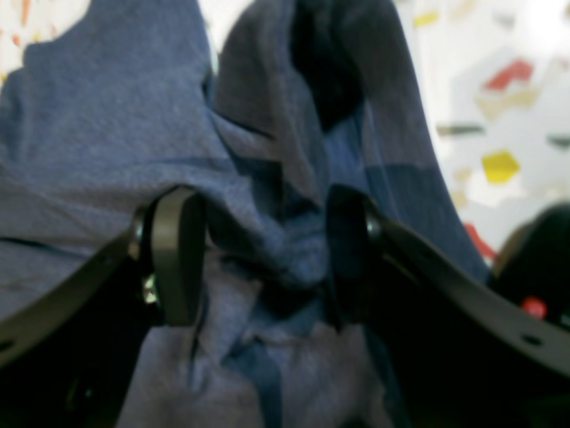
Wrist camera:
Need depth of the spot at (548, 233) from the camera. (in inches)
Roughly 5.0 inches.

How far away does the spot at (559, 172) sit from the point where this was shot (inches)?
It's about 5.0 inches away.

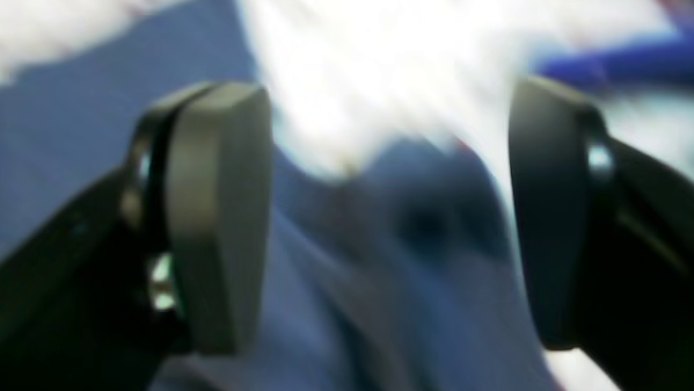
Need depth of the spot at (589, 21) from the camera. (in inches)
Roughly 9.0 inches.

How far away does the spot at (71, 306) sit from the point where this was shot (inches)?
It's about 2.8 inches away.

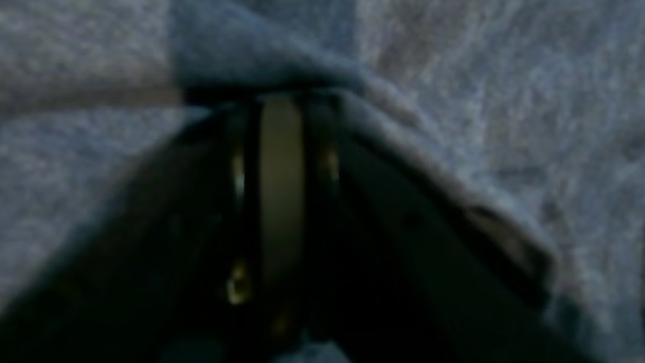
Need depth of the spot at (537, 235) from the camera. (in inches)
Roughly 4.8 inches.

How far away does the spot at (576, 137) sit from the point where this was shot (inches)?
It's about 4.9 inches away.

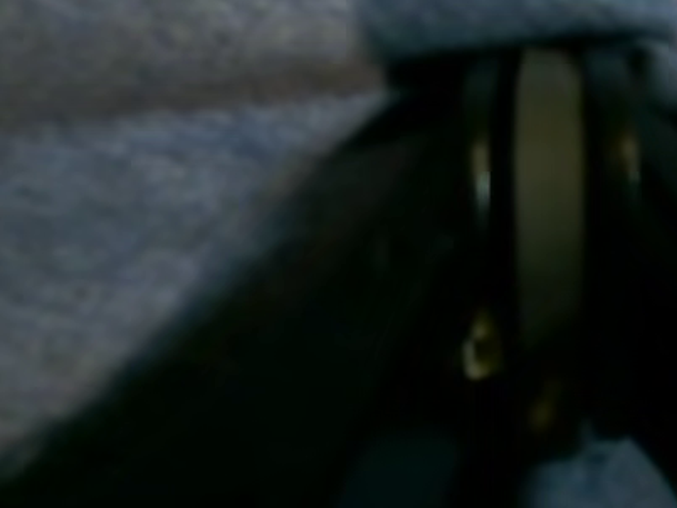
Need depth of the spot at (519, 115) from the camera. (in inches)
Roughly 3.6 inches.

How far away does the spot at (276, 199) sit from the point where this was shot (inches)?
It's about 4.1 inches away.

